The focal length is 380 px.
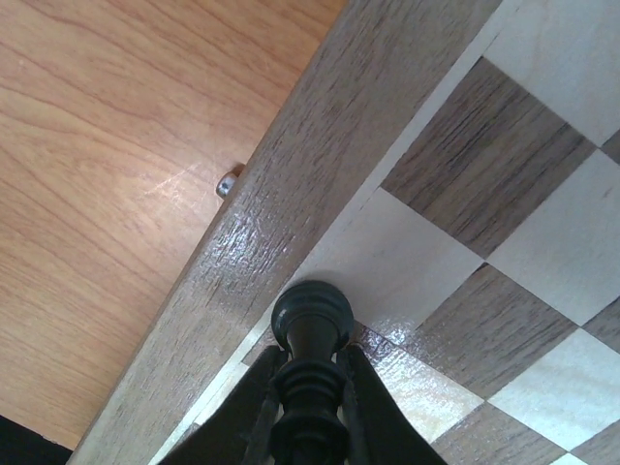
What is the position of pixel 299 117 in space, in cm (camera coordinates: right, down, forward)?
(-0.2, -2.3, 7.7)

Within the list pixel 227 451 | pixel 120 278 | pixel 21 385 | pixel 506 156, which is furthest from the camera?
pixel 21 385

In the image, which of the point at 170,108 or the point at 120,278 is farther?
the point at 120,278

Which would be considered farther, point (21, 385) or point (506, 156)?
point (21, 385)

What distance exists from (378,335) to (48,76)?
0.368 feet

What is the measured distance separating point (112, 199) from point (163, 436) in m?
0.08

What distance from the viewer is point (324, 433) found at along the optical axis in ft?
0.21

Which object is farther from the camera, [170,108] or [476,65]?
[170,108]

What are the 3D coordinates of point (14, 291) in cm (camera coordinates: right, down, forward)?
(-10.6, 2.1, 13.4)

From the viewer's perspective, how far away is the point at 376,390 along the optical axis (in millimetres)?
68

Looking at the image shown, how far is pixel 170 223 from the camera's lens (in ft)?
0.38

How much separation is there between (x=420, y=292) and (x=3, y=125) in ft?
0.41

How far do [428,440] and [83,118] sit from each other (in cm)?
13.4

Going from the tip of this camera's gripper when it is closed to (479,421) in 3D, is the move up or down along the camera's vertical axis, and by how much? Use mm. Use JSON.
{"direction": "down", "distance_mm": 18}

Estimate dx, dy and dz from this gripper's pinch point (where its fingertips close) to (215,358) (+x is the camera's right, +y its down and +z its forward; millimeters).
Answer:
(-27, 1, 9)

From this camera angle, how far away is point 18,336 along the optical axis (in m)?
0.14

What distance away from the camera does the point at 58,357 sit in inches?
5.71

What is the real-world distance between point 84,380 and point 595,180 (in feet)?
0.58

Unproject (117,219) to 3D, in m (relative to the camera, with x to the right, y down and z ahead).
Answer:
(-0.060, -0.004, 0.118)

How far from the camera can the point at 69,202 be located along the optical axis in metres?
0.12

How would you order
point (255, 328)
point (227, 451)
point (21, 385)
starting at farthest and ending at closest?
1. point (21, 385)
2. point (255, 328)
3. point (227, 451)

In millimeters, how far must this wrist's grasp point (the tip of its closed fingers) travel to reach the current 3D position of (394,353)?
21

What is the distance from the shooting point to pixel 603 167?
7.4 cm

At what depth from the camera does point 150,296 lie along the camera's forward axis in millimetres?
129

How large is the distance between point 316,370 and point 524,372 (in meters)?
0.06

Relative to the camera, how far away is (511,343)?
0.303 ft

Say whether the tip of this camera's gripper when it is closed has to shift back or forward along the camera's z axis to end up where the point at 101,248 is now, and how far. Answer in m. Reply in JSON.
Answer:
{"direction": "forward", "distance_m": 0.028}
